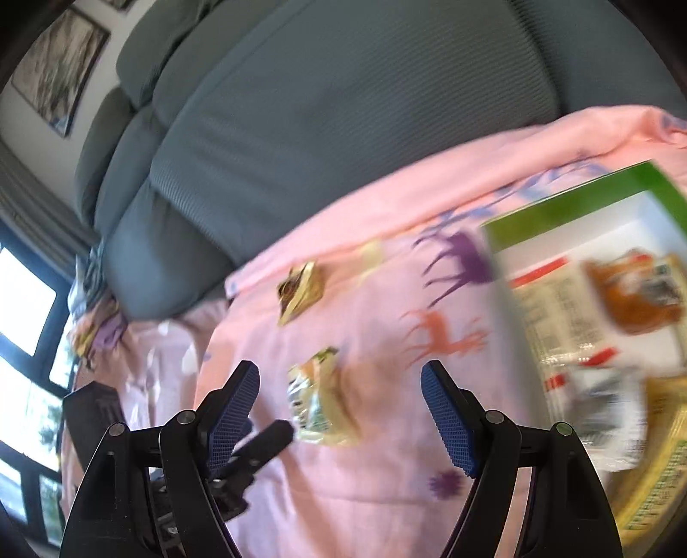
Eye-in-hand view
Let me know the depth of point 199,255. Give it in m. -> 0.510
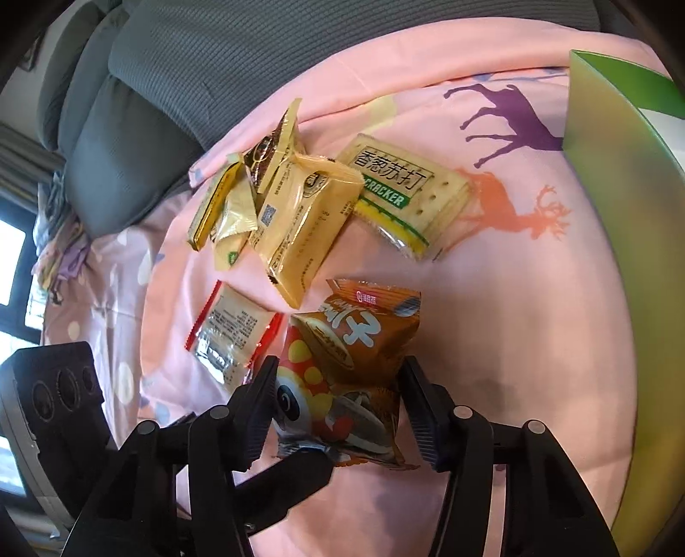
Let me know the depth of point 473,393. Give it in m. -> 0.102
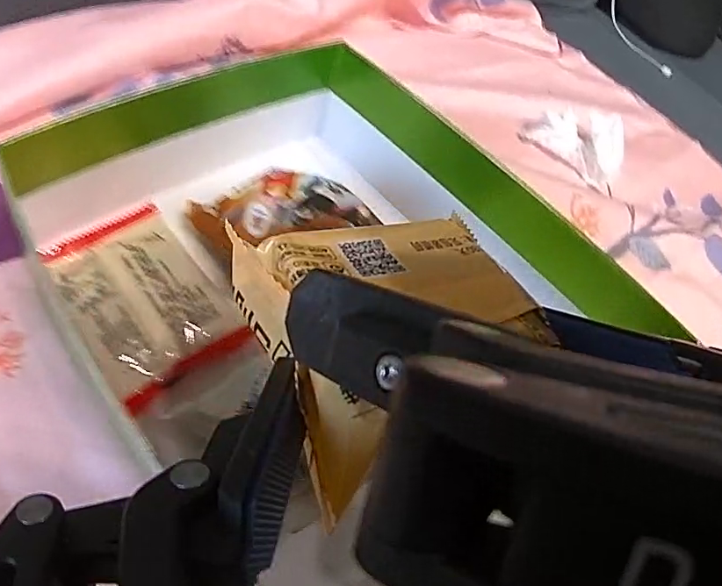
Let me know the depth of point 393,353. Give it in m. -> 0.082
